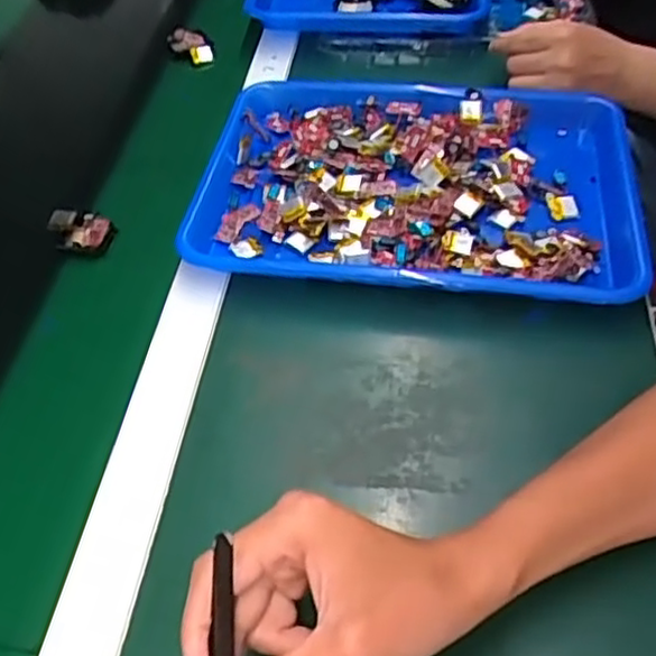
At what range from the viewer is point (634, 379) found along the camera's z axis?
0.492 meters

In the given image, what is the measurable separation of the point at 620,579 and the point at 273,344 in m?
0.255

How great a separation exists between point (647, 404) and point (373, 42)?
0.505 meters

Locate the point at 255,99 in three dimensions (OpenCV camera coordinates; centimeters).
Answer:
(-6.7, -20.9, 69.3)

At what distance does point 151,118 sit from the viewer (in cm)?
81.6

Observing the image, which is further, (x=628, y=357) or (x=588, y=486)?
(x=628, y=357)

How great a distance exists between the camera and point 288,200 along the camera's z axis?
1.977 ft

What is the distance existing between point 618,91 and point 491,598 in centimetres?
50.5

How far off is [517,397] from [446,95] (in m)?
0.302

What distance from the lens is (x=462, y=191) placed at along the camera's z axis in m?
0.609

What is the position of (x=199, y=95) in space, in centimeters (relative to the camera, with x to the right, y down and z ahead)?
(-13.6, -24.4, 79.9)

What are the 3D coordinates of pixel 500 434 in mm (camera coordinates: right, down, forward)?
(105, 65, 471)

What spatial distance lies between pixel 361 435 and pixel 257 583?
0.505 feet

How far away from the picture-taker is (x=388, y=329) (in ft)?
1.780

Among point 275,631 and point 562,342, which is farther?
point 562,342

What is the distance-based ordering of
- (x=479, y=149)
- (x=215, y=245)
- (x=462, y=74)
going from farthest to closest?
1. (x=462, y=74)
2. (x=479, y=149)
3. (x=215, y=245)

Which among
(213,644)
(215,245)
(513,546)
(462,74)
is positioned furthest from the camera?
(462,74)

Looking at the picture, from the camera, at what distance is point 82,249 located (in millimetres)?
598

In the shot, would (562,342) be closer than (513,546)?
No

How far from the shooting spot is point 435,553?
0.345 meters

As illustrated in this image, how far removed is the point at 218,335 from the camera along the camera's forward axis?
0.521m

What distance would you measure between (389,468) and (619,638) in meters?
0.146

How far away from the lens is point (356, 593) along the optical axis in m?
0.318
